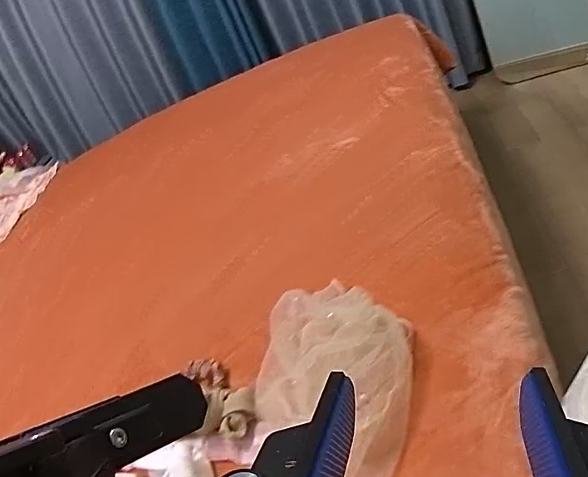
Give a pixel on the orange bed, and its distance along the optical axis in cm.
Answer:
(267, 217), 75.1 cm

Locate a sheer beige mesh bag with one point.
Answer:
[342, 358]

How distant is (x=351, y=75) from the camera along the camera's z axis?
1119mm

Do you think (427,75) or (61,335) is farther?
(427,75)

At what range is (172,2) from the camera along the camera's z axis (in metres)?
1.94

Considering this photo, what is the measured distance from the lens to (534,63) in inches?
72.97

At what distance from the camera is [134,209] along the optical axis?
42.18 inches

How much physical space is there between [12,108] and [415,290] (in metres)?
2.53

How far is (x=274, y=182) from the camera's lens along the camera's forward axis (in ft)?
2.73

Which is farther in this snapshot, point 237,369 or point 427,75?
point 427,75

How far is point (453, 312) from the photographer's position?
1.464 ft

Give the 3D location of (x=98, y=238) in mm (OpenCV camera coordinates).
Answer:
(-423, -3, 1049)

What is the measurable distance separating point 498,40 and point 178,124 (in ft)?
4.19

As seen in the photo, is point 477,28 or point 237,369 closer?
point 237,369

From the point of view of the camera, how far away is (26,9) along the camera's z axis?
1992mm

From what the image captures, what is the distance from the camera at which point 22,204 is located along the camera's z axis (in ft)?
5.65

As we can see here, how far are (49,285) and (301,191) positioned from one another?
60.5cm

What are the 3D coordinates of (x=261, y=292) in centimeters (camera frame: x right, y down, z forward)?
(-4.0, 6.3, 61.0)

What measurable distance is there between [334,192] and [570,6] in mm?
1705
